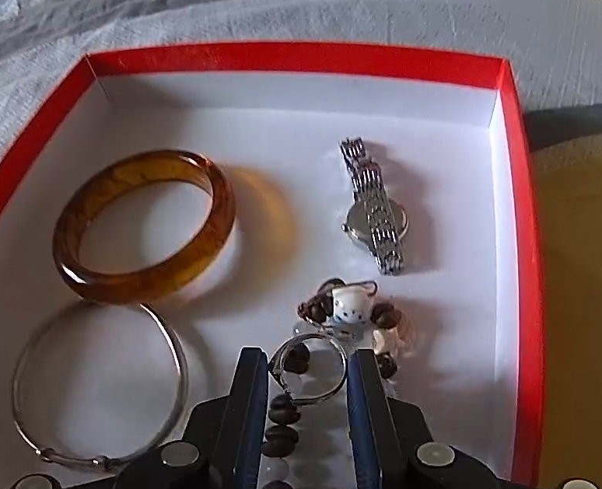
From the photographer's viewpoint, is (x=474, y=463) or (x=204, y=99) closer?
(x=474, y=463)

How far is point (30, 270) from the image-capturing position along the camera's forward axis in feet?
0.595

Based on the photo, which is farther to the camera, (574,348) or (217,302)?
(217,302)

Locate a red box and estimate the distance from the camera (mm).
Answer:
(519,209), 143 mm

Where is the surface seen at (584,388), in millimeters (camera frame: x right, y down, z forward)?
(90, 46, 128)

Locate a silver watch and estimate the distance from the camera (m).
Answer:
(375, 209), 0.179 m

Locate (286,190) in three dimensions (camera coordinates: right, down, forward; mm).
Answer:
(-6, -22, 194)

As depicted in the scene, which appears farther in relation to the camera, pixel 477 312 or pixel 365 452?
pixel 477 312

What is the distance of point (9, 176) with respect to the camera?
0.590ft

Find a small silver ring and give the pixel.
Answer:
(309, 372)

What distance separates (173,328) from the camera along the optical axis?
0.164 m

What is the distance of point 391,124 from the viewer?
20.8 centimetres

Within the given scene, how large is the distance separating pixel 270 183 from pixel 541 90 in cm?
14.8

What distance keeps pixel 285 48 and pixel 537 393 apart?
0.543ft

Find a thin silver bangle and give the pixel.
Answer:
[99, 396]

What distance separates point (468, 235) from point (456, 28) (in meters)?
0.154

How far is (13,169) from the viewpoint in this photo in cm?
18.2

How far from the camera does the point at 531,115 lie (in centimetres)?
20.5

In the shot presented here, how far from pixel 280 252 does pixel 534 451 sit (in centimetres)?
11.3

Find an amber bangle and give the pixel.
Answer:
(145, 236)

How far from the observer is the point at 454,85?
0.189 m

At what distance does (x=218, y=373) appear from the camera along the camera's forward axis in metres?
0.153
